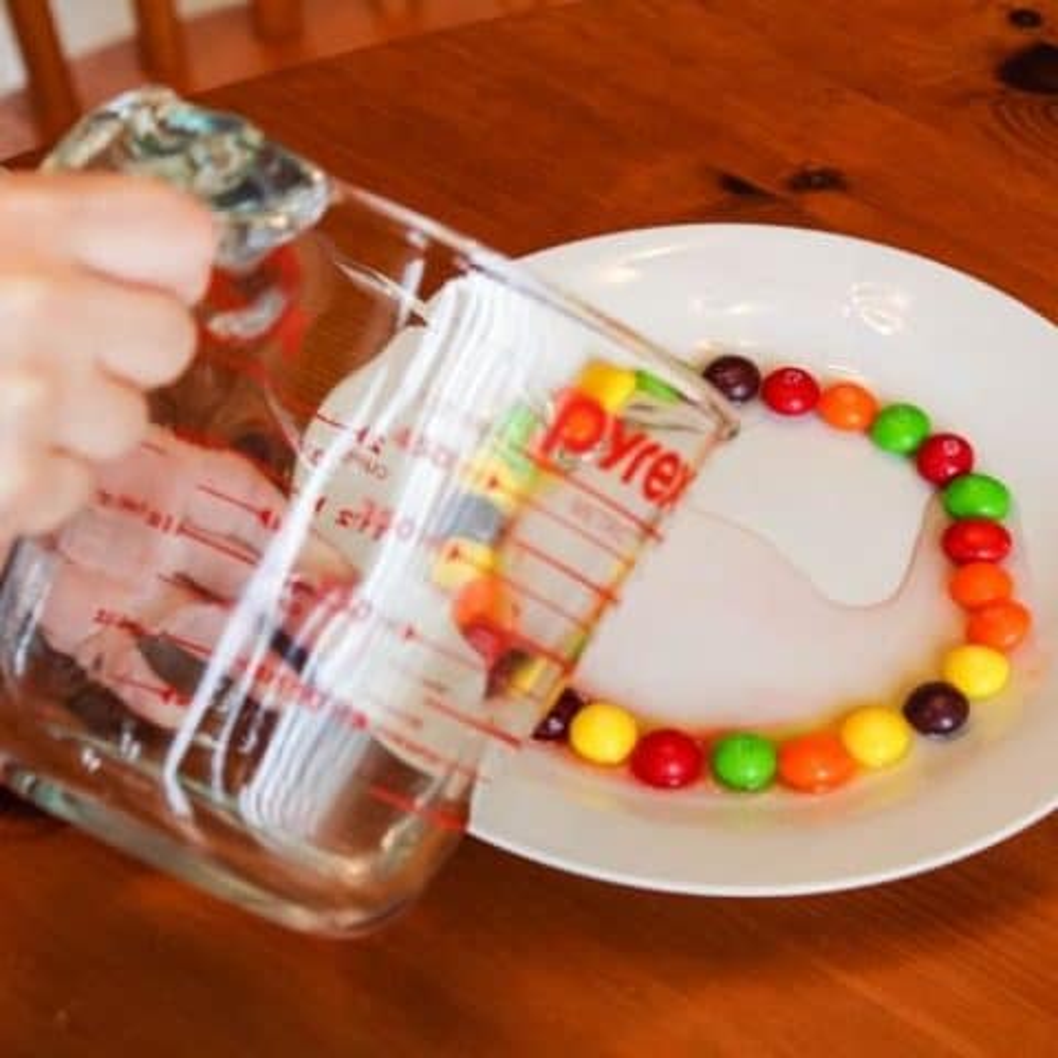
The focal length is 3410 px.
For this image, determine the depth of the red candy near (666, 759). The depth is 62.6cm.
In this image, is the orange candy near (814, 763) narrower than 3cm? yes
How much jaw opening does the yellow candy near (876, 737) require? 1.2cm or so.
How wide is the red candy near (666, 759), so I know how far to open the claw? 1.3cm
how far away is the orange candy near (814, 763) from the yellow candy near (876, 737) About 1.3cm, straight-line.
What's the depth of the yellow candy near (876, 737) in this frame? 62.7cm or so.
